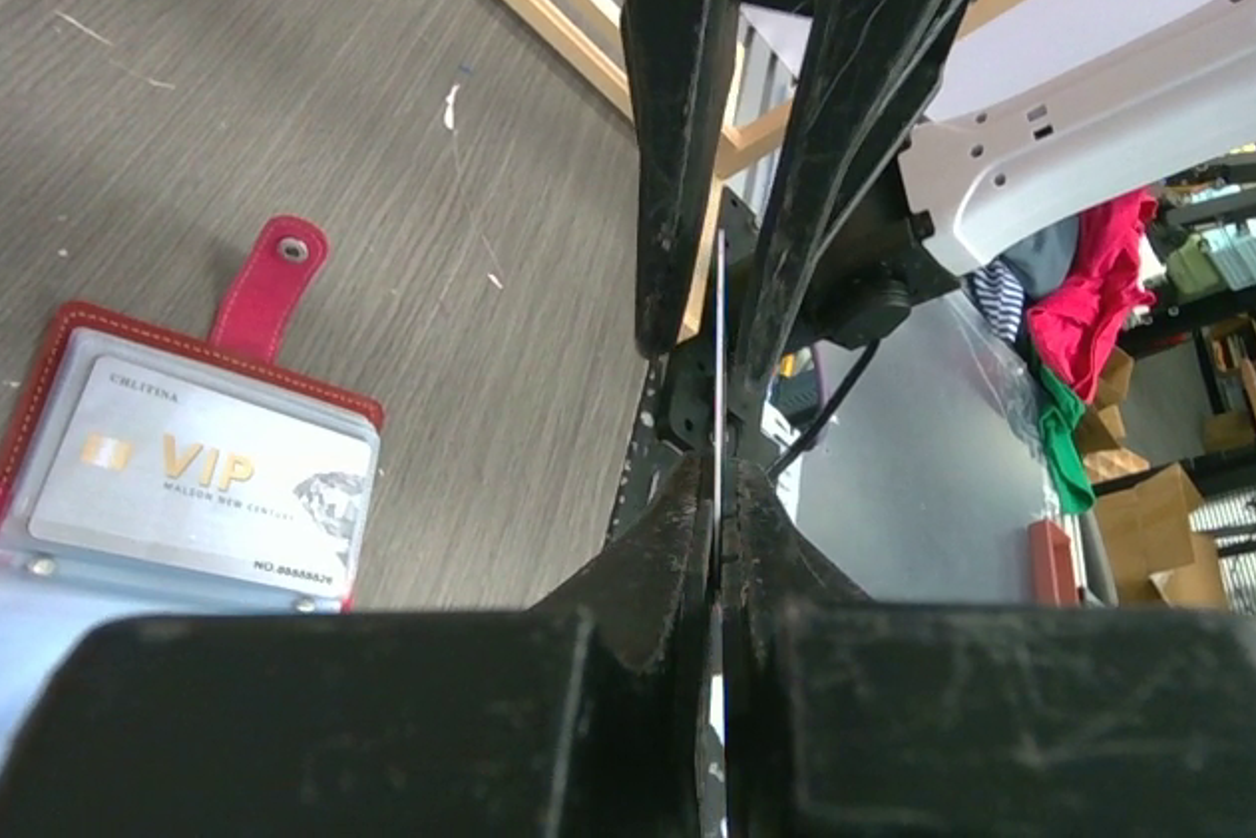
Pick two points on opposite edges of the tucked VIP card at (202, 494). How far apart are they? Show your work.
Real span: about 5.3 cm
Edges: (185, 568), (225, 395)
Apparent span = sqrt((225 - 185)^2 + (568 - 395)^2) = 178 px
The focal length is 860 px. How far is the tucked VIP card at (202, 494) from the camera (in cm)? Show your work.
Distance = focal length * real span / apparent span = 860 * 5.3 / 178 = 25.6 cm
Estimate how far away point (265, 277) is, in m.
0.292
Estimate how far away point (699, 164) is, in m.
0.130
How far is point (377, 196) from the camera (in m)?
0.357
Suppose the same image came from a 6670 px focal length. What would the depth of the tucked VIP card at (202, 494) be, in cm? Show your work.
Distance = focal length * real span / apparent span = 6670 * 5.3 / 178 = 198.6 cm
